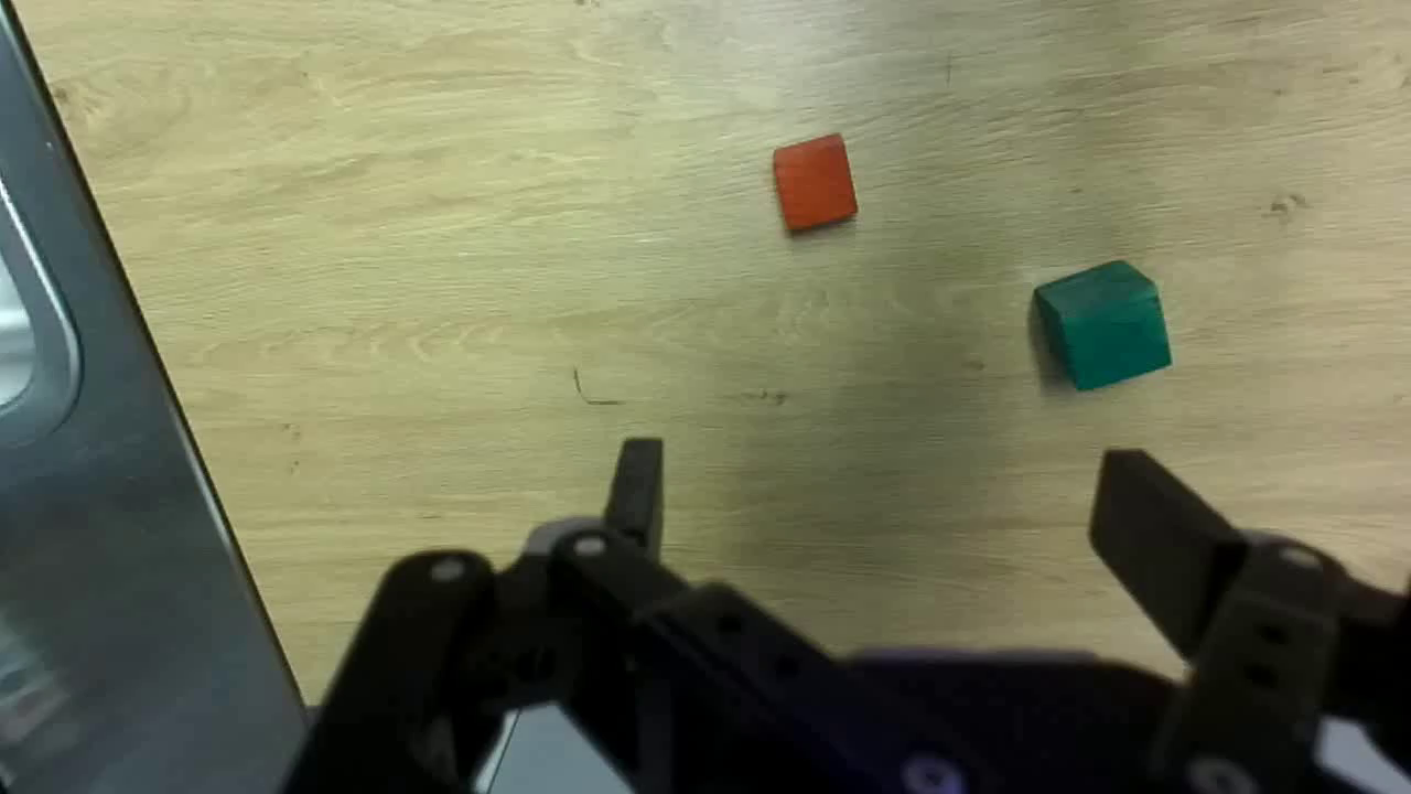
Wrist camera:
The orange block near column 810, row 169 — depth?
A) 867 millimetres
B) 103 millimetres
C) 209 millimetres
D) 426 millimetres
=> D) 426 millimetres
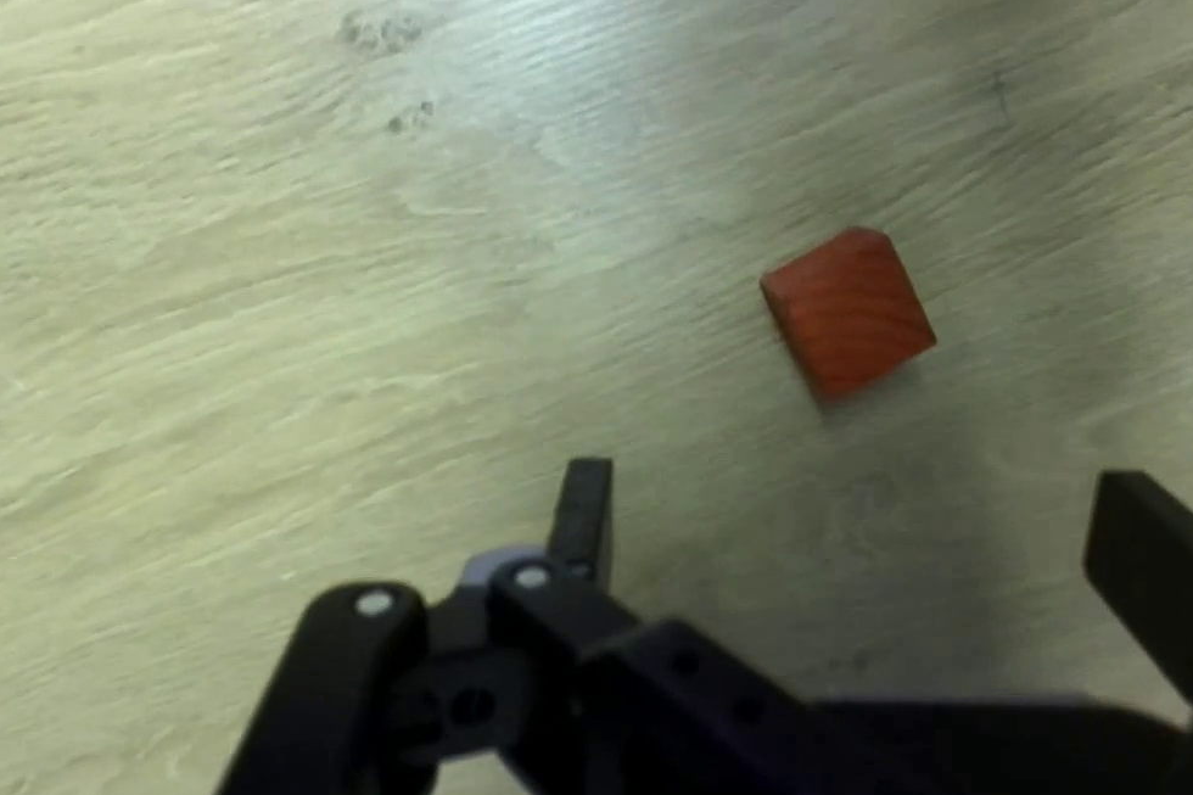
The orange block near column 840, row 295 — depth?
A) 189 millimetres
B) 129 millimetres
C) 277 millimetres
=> C) 277 millimetres
